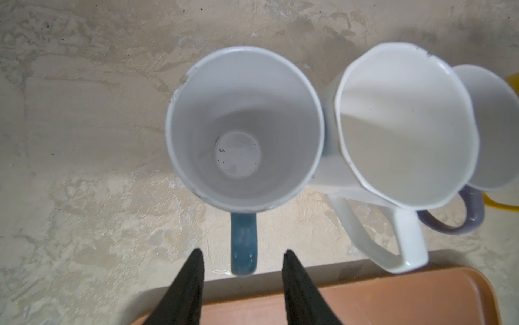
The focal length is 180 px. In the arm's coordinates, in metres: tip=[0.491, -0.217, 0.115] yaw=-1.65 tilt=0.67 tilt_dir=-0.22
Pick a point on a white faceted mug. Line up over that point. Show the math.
White faceted mug: at (404, 124)
Spot straight below the gripper: (246, 259)
Offset right in the image ≈ 0.109 m
Offset up in the image ≈ 0.077 m
Image right, in the arm's axes = (cos(yaw), sin(yaw)) = (cos(-1.65), sin(-1.65)) = (-0.079, -0.997)
Image up, in the arm's axes = (-sin(yaw), cos(yaw)) = (0.997, -0.079)
Move = offset right · image right + offset up · image up = 0.109 · (-0.079, -0.997) + 0.077 · (0.997, -0.079) = (0.068, -0.115) m
Target = tip + move = (0.491, -0.217) + (0.068, -0.115) = (0.559, -0.332) m
Length of the move = √(0.068² + (-0.115)²) = 0.134 m
Lined up before moving (within 0.02 m)? 0.134 ≥ 0.02, so no
